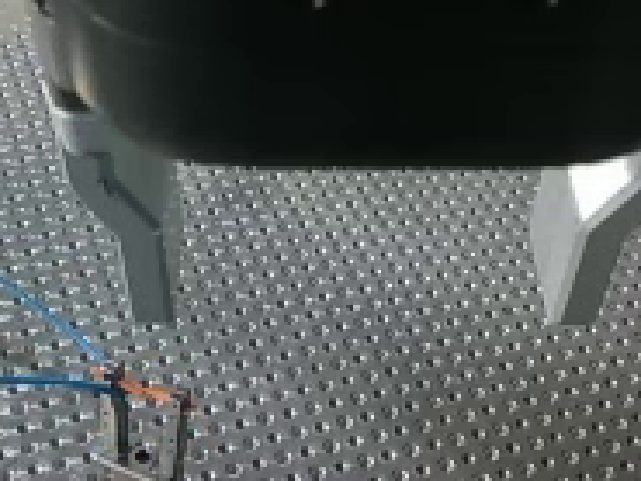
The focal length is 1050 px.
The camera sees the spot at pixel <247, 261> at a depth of 0.687 metres.
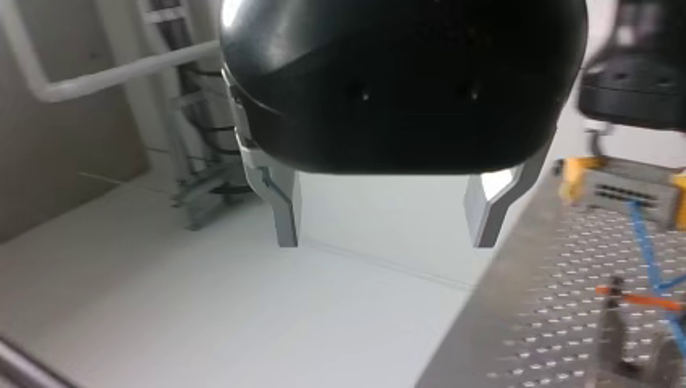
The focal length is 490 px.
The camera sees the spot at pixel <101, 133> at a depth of 2.346 metres.
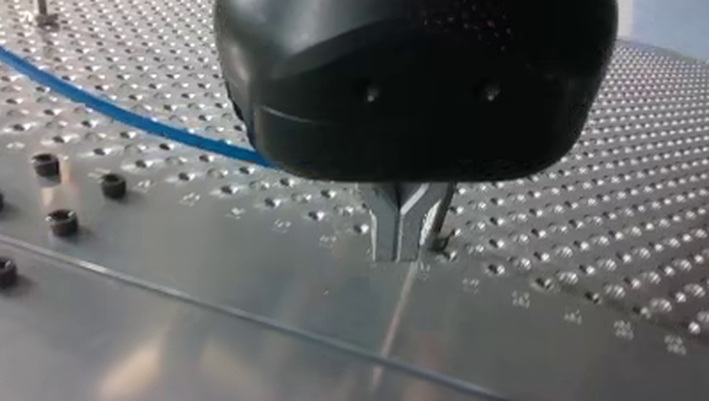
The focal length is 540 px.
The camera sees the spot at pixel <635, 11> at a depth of 1.024 metres.
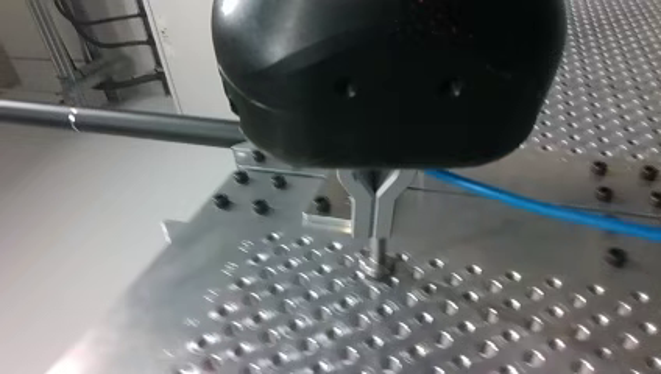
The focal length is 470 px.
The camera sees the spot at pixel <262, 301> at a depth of 0.251 metres.
